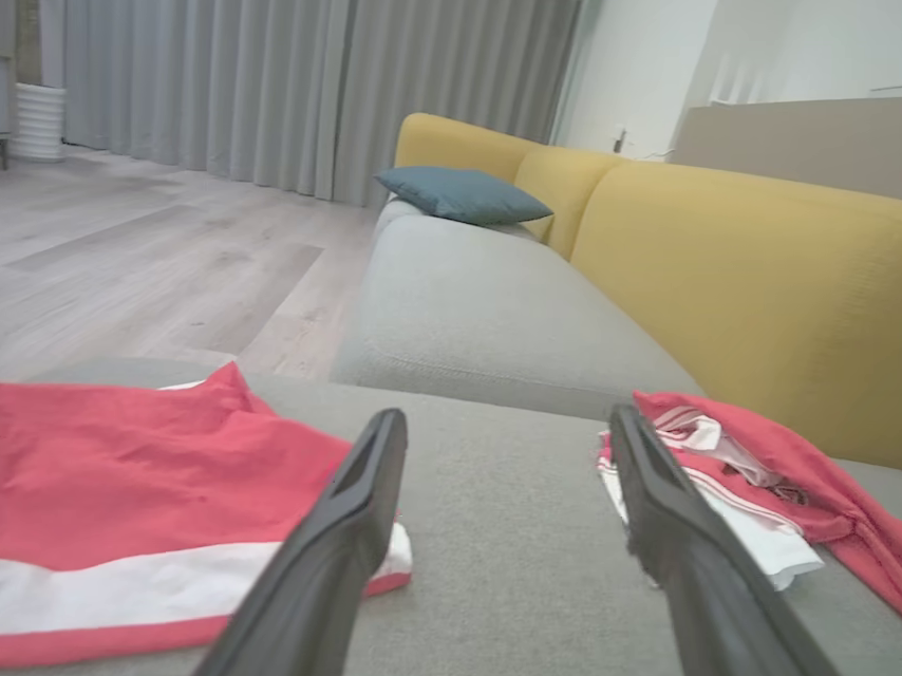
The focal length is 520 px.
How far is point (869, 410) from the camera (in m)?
0.72
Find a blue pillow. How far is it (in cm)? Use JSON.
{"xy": [454, 193], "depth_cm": 168.1}
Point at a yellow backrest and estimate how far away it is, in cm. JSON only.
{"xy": [821, 294], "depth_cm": 69.1}
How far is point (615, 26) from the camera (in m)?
2.61
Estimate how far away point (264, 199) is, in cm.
301.1
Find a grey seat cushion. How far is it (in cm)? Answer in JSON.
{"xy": [483, 325], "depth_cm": 75.4}
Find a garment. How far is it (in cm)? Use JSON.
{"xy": [64, 518], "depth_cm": 24.7}
